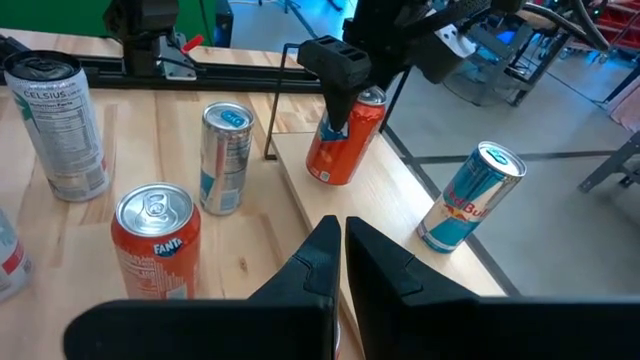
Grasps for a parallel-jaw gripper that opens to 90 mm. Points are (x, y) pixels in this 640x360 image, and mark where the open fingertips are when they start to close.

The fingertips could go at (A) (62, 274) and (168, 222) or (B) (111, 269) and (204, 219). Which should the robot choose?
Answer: B

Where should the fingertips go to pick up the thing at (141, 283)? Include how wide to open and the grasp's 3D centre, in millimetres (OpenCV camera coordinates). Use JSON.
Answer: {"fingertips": [[97, 244], [212, 227]], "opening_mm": 86, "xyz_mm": [-130, 48, 266]}

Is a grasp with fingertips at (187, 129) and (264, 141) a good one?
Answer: Yes

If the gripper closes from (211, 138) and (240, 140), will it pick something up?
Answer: No

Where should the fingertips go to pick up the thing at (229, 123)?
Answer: [[191, 135], [260, 142]]

